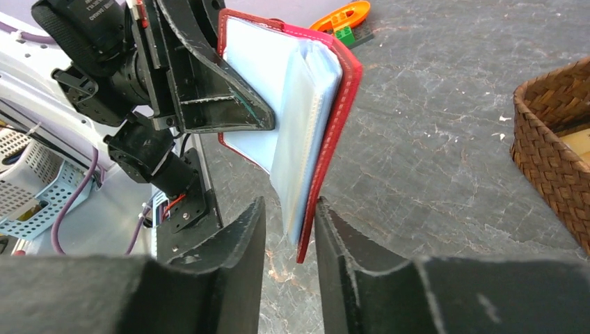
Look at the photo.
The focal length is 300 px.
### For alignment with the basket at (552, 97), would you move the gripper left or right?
It's right for the basket at (552, 97).

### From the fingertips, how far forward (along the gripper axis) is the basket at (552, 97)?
The basket at (552, 97) is 4.8 in ahead.

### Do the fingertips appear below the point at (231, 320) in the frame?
No.

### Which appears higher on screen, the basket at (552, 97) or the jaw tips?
In the picture, the basket at (552, 97) appears higher than the jaw tips.

